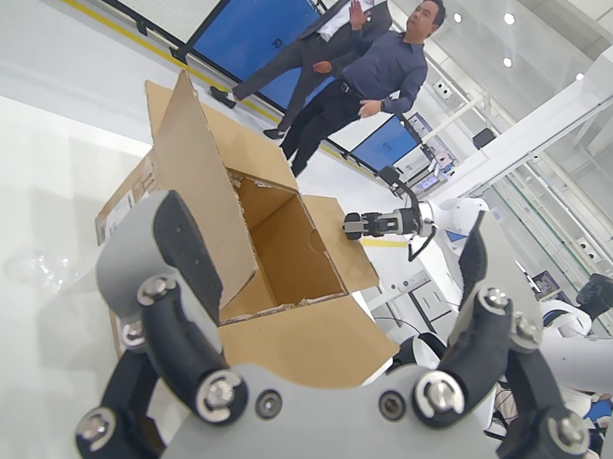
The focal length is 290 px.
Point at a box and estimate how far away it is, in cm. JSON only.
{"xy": [281, 251], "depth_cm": 62.7}
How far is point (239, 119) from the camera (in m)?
2.60
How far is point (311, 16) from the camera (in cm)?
263.8
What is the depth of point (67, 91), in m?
1.29
